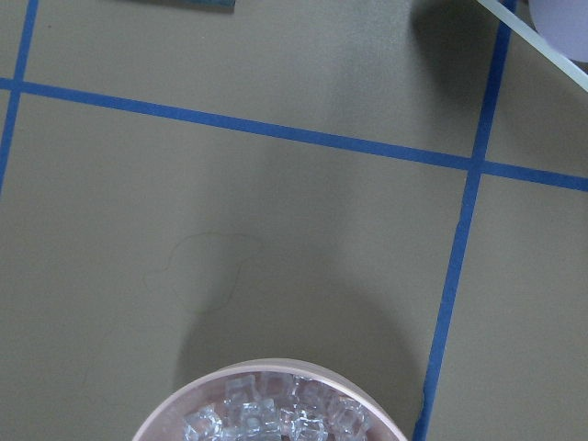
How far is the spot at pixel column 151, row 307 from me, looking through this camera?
around 363 millimetres
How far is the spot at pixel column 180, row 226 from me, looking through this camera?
around 360 millimetres
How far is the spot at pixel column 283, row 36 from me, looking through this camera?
around 348 millimetres
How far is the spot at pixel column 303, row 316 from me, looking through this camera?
around 347 millimetres
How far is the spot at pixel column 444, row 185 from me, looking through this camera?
around 333 millimetres
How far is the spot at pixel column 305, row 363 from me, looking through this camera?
around 285 millimetres
